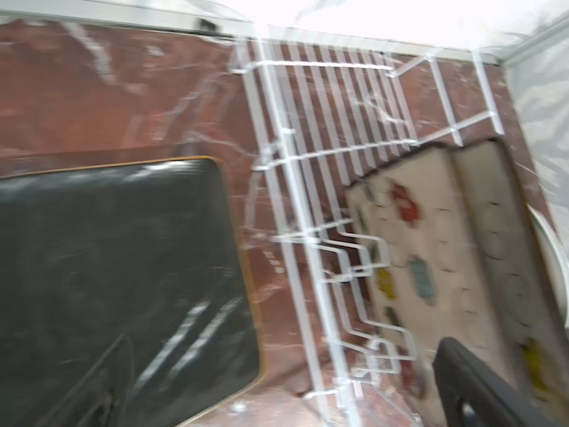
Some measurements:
**How far does the hand have to reach forward to get level with the square black-backed plate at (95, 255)?**
around 14.4 cm

**To center the gripper on the dish rack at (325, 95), go left or right?**
right

**Which way, and how far, should the hand shift sideways to be centered on the square black-backed plate?**
15.1 cm to the left

**Would moving the gripper 48 cm in its pointing direction leave it still before the dish rack? Reply YES or NO.**
NO

